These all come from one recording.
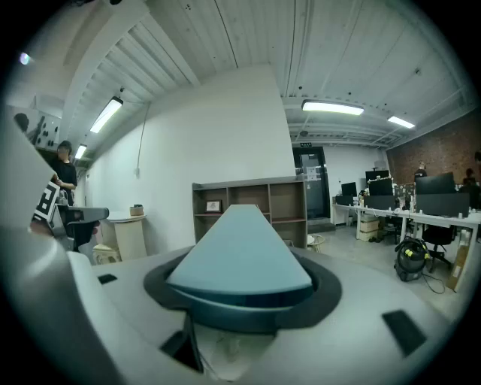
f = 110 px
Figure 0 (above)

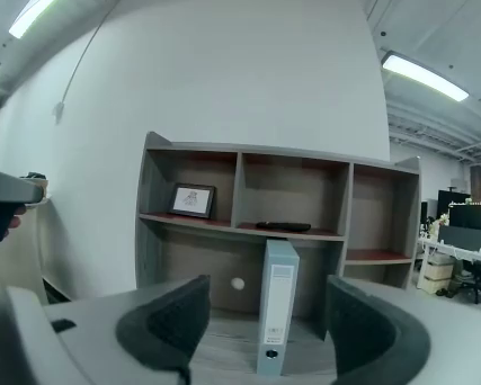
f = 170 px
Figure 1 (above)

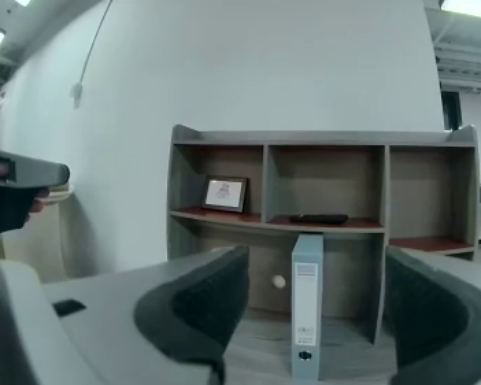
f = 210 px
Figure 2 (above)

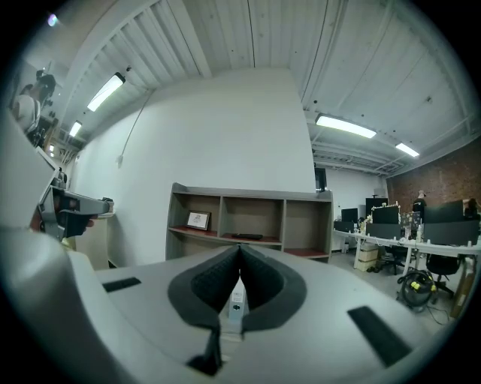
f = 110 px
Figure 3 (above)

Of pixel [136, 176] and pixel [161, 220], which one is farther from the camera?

Pixel [136, 176].

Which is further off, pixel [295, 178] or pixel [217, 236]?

Pixel [295, 178].

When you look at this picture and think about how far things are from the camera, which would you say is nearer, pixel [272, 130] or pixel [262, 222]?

Pixel [262, 222].

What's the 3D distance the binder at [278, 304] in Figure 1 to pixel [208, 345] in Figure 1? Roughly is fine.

0.3 m.

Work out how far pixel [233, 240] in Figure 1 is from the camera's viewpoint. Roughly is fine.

0.6 m.

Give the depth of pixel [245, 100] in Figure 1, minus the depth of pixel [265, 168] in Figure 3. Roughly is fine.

-0.1 m.

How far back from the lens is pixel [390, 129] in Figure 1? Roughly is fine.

2.4 m.

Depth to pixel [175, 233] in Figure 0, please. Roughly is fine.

1.1 m.

